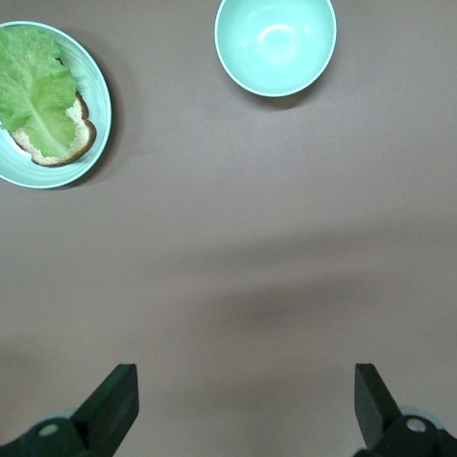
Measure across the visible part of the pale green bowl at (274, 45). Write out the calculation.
Real size ≈ 13.1 cm
Opposite edges: (216, 48), (333, 48)
Size in the image = 333 − 216 = 117 px
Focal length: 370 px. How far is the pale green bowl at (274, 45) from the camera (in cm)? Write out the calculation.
Depth = focal length × real size ÷ size in the image = 370 × 13.1 ÷ 117 = 41.4 cm
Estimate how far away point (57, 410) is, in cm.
56.1
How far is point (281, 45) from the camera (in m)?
0.446
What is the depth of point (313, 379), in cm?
53.5
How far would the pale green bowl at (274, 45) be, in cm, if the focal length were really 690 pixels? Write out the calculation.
Depth = focal length × real size ÷ size in the image = 690 × 13.1 ÷ 117 = 77.3 cm
